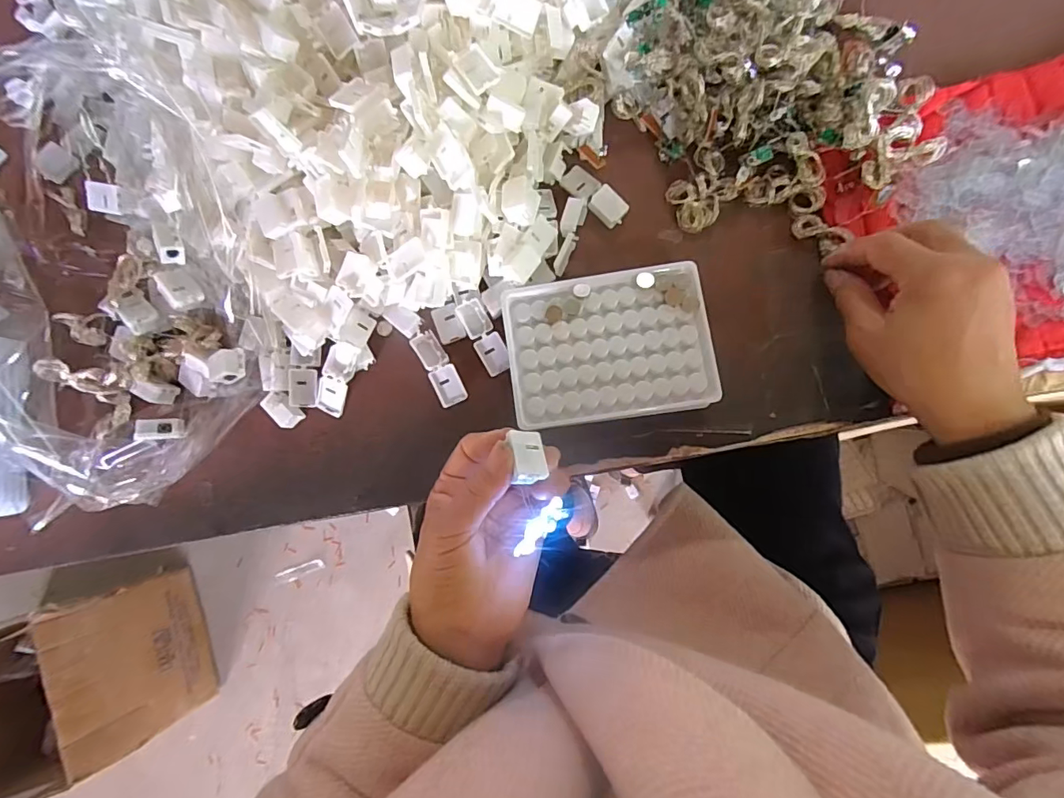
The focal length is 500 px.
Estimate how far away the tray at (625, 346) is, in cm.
33.9
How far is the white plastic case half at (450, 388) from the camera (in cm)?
35.6
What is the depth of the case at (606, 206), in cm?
36.3
